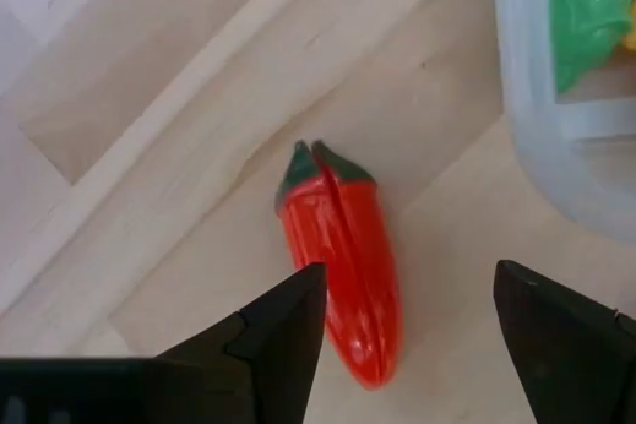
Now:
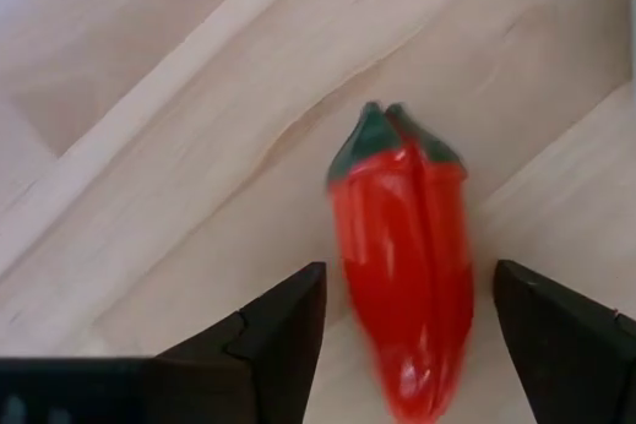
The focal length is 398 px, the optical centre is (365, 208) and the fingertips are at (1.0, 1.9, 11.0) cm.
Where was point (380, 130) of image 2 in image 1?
[305, 163]
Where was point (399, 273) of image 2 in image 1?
[330, 264]
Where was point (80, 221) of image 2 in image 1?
[92, 235]
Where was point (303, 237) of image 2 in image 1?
[267, 241]
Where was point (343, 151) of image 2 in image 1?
[283, 180]
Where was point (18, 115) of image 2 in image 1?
[40, 153]
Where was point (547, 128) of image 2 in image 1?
[451, 147]
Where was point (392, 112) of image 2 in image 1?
[315, 147]
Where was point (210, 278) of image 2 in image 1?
[200, 278]
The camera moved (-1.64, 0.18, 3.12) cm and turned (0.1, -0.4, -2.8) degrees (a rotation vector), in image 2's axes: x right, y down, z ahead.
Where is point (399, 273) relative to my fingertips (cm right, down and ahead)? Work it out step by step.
In image 1: (330, 264)
Lens distortion: small
Corrected for the turn = (330, 264) rotated by (-0.1, 0.4, 2.8) degrees = (330, 263)
Disparity in x = 330 - 399 = -69 px
Pixels from centre = 330 - 365 = -35 px
Depth = (focal length * move right - pixels from centre * move ahead) / disparity = (398 * (-1.64) - (-35) * 3.12) / (-69) = (-652.72 - (-109.2)) / (-69) = -543.52 / (-69) = 7.9 cm
Right of the camera = (x - centre x) * depth / focal length = (399 - 365) * 7.9 / 398 = 0.7 cm
Down from the camera = (y - centre y) * depth / focal length = (273 - 208) * 7.9 / 398 = 1.3 cm
From the fingertips = (right, down, depth) - fingertips = (0.7, 1.3, 7.9) - (1.0, 1.9, 11.0) = (-0.3, -0.6, -3.1) cm
Is that point where the fingertips would close? maybe
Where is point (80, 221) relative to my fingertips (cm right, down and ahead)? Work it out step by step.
In image 1: (92, 235)
Lens distortion: small
Corrected for the turn = (92, 235) rotated by (-0.1, 0.4, 2.8) degrees = (95, 222)
Disparity in x = 95 - 80 = 15 px
Pixels from centre = 95 - 365 = -270 px
Depth = (focal length * move right - pixels from centre * move ahead) / disparity = (398 * (-1.64) - (-270) * 3.12) / 15 = (-652.72 - (-842.4)) / 15 = 189.68 / 15 = 12.6 cm
Right of the camera = (x - centre x) * depth / focal length = (80 - 365) * 12.6 / 398 = -9.0 cm
Down from the camera = (y - centre y) * depth / focal length = (221 - 208) * 12.6 / 398 = 0.4 cm
From the fingertips = (right, down, depth) - fingertips = (-9.0, 0.4, 12.6) - (1.0, 1.9, 11.0) = (-10.0, -1.5, 1.6) cm
Is that point where the fingertips would close? no
